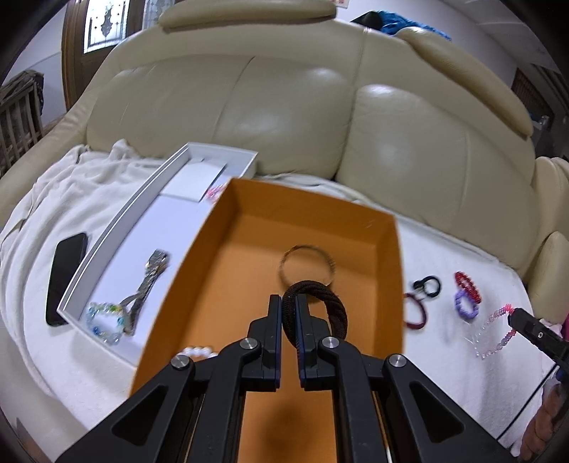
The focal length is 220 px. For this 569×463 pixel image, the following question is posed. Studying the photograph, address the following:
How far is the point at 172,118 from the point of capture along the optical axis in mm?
343

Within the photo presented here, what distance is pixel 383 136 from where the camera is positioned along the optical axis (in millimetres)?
338

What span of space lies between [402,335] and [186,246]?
9.74 inches

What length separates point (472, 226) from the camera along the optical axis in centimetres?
32.5

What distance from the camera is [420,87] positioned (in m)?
0.339

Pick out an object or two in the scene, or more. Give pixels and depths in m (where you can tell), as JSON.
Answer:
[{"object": "metal bangle", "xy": [306, 264]}, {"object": "black phone", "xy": [65, 272]}, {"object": "white bead bracelet", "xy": [197, 351]}, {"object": "glass bead bracelet", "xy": [105, 322]}, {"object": "maroon bracelet", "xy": [414, 313]}, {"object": "watch", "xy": [149, 278], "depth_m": 0.205}]

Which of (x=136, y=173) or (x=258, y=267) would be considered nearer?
(x=258, y=267)

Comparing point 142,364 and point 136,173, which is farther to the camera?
point 136,173

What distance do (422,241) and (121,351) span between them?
1.482ft

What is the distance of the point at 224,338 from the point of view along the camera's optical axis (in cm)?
18.8

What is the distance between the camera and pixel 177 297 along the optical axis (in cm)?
16.7

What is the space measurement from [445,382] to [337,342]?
23.3cm

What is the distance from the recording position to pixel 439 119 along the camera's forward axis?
30.1 cm

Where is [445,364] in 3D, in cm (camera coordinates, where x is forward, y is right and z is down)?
(18.3, 19.8, 14.7)

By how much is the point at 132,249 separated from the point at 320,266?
0.234 meters

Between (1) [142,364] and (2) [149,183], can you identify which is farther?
(2) [149,183]

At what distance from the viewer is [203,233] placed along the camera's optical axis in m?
0.197

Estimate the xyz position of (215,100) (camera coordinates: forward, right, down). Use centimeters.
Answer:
(33.5, -13.2, -27.4)
